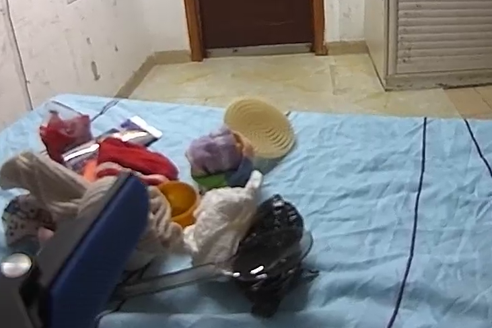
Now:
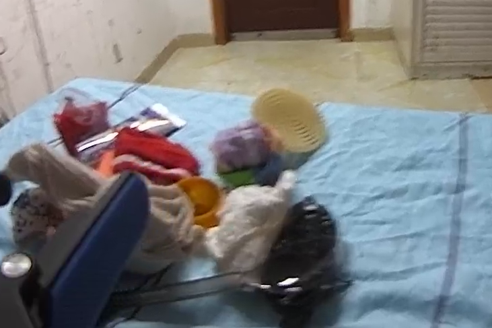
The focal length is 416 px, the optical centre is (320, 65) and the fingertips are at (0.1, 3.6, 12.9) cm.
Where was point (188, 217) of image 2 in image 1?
[166, 215]
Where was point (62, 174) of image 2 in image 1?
[52, 179]
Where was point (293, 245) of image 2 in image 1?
[261, 237]
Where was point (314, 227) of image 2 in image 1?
[282, 221]
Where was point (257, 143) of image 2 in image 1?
[229, 149]
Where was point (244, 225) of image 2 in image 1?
[217, 221]
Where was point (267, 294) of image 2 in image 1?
[239, 282]
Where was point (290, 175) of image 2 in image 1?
[258, 174]
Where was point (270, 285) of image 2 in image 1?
[241, 273]
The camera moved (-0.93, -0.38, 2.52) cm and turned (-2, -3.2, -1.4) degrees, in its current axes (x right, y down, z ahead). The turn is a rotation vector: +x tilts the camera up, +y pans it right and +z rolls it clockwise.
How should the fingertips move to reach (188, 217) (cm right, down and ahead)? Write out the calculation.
In image 1: (166, 215)
Lens distortion: too large to triangulate
Estimated depth ≈ 21.0 cm
Right of the camera ≈ -7.2 cm
Down from the camera ≈ 8.4 cm
From the fingertips = (right, down, depth) − fingertips = (-7.2, 8.4, 21.0) − (0.1, 3.6, 12.9) = (-7.3, 4.8, 8.1) cm
Would the fingertips close on that exact spot? no
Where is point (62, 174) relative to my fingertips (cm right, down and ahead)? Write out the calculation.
In image 1: (52, 179)
Lens distortion: too large to triangulate
Estimated depth ≈ 21.1 cm
Right of the camera ≈ -15.6 cm
Down from the camera ≈ 6.6 cm
From the fingertips = (right, down, depth) − fingertips = (-15.6, 6.6, 21.1) − (0.1, 3.6, 12.9) = (-15.7, 3.0, 8.2) cm
Would the fingertips close on that exact spot? no
